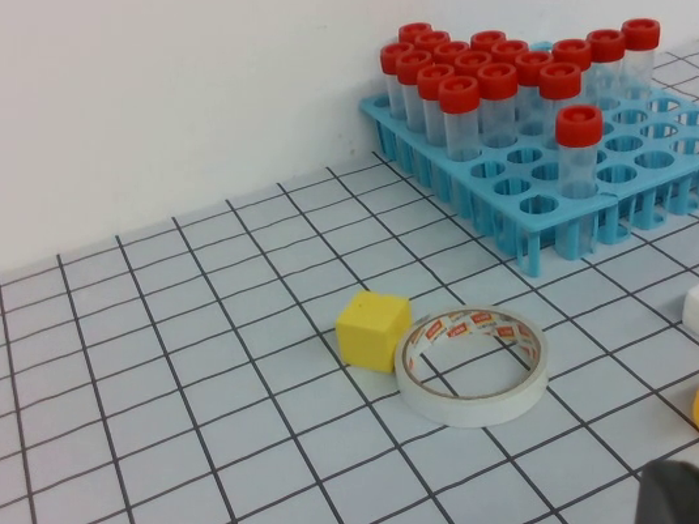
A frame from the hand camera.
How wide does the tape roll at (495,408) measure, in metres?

0.088 metres.

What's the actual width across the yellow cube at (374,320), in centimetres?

4.1 centimetres.

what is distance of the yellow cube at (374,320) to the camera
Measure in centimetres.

48.1 centimetres.

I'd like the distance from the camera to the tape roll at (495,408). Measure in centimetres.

44.5 centimetres.

